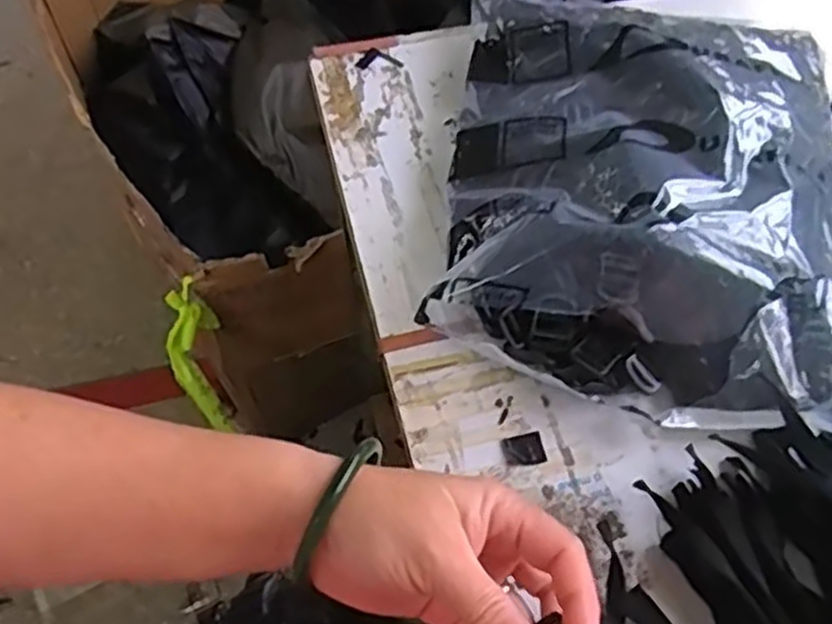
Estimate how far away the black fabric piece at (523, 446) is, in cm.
47.3
